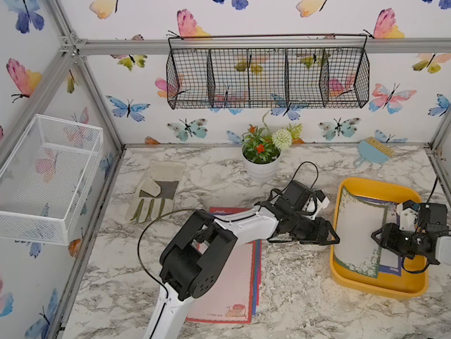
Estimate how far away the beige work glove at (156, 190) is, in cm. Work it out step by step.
Physical size ≈ 13.4 cm
Endpoints: (137, 184), (174, 196)
Size in pixels = √((174 - 137)² + (196 - 184)²) = 39 px
Focal length ≈ 330 px
Distance = focal length × physical size / size in pixels = 330 × 13.4 / 39 = 113.4 cm
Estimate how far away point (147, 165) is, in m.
1.174
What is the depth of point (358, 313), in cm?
85.7
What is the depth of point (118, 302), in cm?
87.5
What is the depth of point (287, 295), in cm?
88.6
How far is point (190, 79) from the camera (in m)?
1.018
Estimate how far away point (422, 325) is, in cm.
83.7
